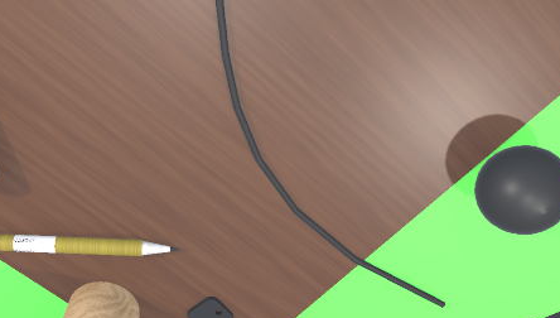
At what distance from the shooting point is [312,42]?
280 mm

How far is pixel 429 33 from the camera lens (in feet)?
0.928

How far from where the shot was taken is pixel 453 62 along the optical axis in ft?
0.950

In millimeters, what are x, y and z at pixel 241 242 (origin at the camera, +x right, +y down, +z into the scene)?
(-21, 46, 321)

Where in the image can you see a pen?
(53, 244)

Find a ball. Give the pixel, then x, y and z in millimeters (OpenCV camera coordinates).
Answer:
(524,189), at (108, 14, 275)

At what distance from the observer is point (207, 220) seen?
0.313 metres

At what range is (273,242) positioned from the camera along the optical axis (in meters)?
0.322

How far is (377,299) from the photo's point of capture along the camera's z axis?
0.344 m

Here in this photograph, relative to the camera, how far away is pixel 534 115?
304 mm

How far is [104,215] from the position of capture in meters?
0.308
